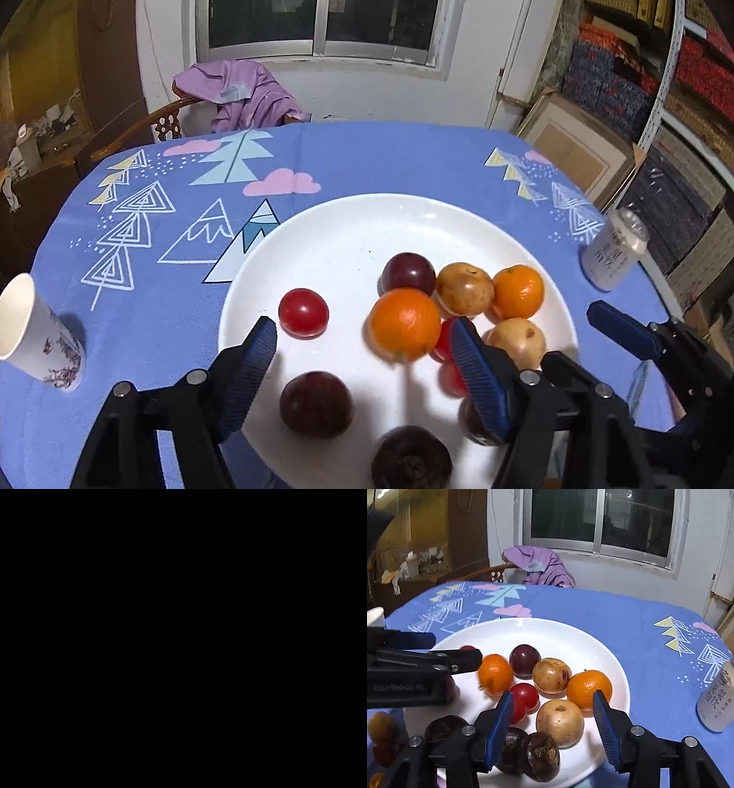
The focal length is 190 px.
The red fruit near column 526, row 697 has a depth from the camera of 7 inches.
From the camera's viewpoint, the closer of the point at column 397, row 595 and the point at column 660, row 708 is the point at column 660, row 708.
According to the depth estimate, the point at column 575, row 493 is 41 inches from the camera.
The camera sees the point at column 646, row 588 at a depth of 45 inches.
